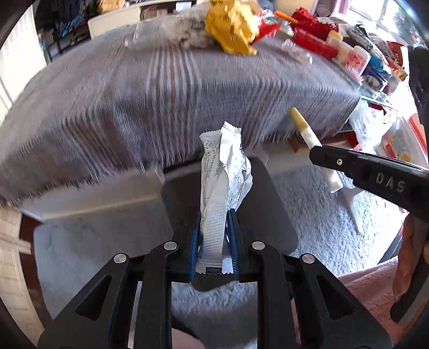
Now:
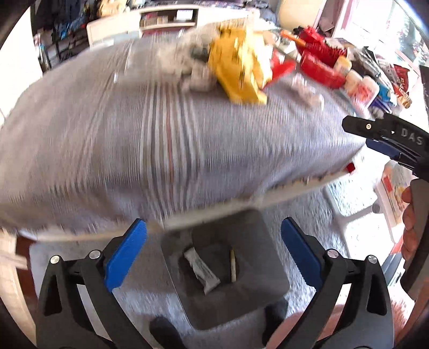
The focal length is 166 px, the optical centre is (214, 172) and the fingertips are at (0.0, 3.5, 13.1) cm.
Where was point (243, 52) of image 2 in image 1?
[232, 13]
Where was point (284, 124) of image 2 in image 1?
[273, 67]
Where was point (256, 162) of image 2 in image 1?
[249, 90]
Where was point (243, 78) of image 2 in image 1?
[233, 32]
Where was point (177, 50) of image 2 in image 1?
[178, 22]
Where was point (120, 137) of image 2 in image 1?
[130, 77]
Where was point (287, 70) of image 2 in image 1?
[274, 31]
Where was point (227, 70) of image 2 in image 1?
[220, 28]
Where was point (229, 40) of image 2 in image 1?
[220, 8]
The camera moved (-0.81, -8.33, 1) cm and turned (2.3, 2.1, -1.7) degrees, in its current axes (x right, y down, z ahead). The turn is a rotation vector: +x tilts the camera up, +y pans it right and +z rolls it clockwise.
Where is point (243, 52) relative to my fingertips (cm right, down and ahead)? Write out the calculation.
Same point in image 1: (232, 13)
Lens distortion: too large to triangulate
Depth ≈ 15.6 cm
Right of the camera ≈ 3.4 cm
Down from the camera ≈ -14.3 cm
Offset = (right, down, depth) − fingertips = (3.4, -14.3, 15.6) − (0.0, 3.5, 13.1) = (3.4, -17.8, 2.5) cm
Between the fingers? no
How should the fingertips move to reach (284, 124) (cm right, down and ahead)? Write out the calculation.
Same point in image 1: (273, 67)
Lens distortion: too large to triangulate
Depth ≈ 20.3 cm
Right of the camera ≈ 9.4 cm
Down from the camera ≈ -6.5 cm
Offset = (right, down, depth) − fingertips = (9.4, -6.5, 20.3) − (0.0, 3.5, 13.1) = (9.4, -10.0, 7.2) cm
Between the fingers? no
